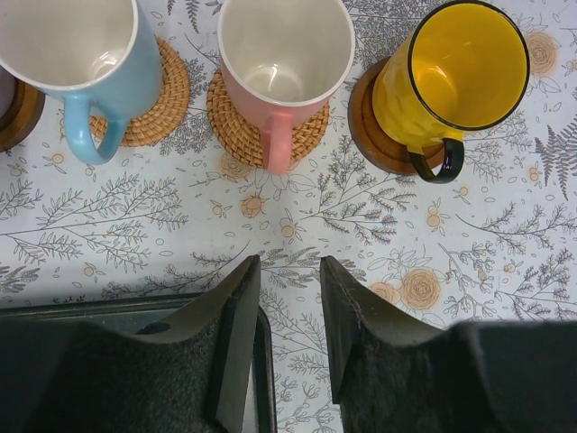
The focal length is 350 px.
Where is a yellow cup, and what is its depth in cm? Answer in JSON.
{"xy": [455, 78], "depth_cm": 30.6}
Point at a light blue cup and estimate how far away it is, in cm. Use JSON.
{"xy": [87, 51], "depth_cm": 26.7}
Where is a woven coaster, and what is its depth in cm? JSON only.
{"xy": [149, 128], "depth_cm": 29.2}
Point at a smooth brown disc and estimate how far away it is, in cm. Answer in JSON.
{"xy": [389, 155], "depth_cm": 31.6}
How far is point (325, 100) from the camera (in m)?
0.216
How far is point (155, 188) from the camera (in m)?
0.299
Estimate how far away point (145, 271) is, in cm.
29.7
